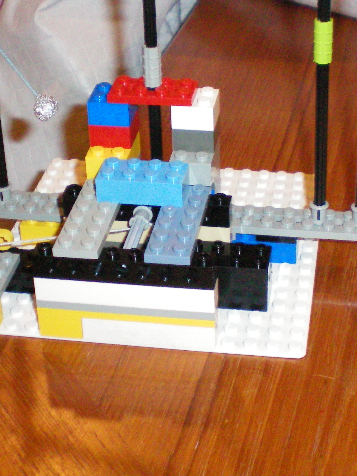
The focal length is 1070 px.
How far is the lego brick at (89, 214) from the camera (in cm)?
38.7
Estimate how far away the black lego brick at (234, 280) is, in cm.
40.1
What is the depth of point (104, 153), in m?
0.41
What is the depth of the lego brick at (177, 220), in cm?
38.3
